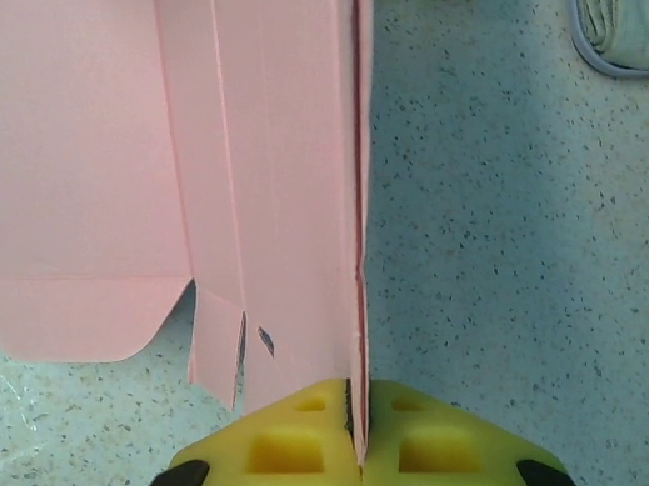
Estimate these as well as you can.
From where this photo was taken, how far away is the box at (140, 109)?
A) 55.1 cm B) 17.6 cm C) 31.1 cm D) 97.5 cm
B)
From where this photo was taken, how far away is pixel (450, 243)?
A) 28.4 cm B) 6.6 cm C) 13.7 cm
A)
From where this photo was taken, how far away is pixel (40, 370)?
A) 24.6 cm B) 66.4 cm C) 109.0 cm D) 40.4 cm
A)
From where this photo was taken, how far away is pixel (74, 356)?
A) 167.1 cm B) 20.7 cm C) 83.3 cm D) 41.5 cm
B)
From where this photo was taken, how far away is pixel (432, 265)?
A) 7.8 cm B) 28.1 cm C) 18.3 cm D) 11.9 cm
B)
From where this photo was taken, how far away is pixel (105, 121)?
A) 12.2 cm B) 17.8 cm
B)
